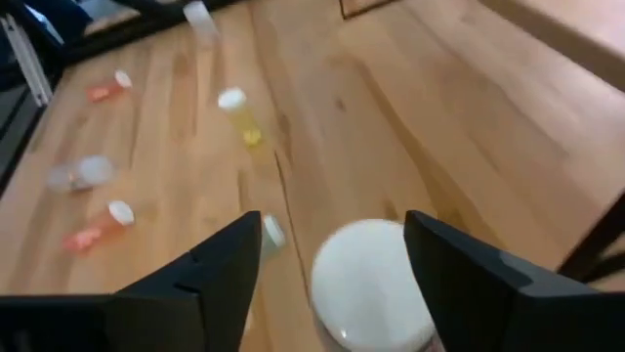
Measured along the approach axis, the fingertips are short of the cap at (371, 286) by 0.085 m.
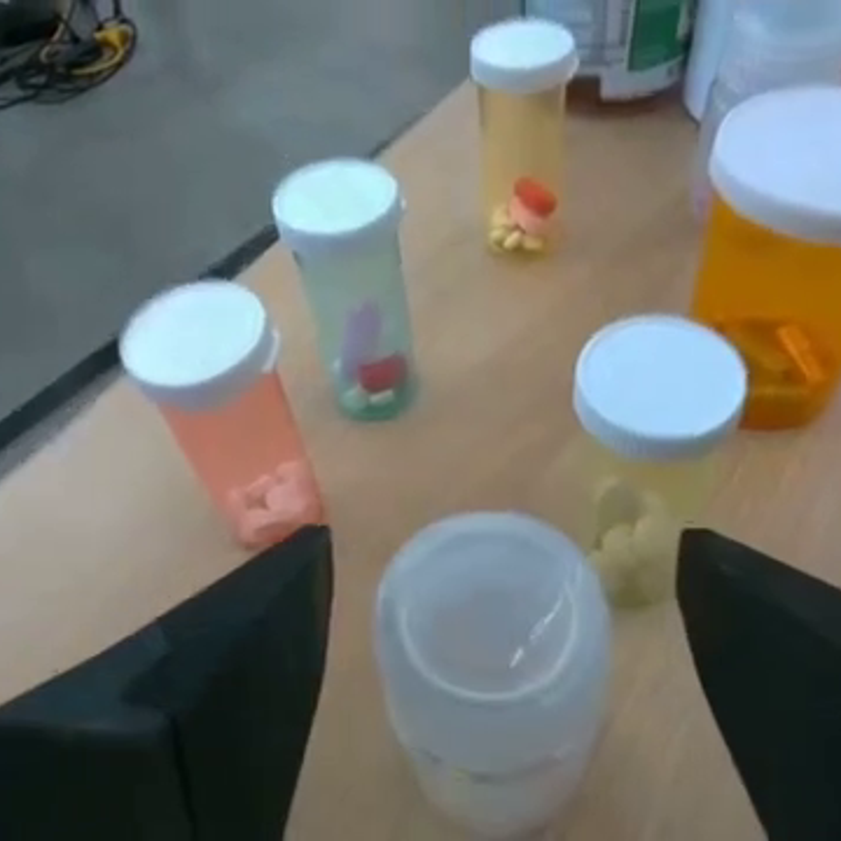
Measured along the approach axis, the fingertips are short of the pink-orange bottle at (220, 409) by 0.036 m.
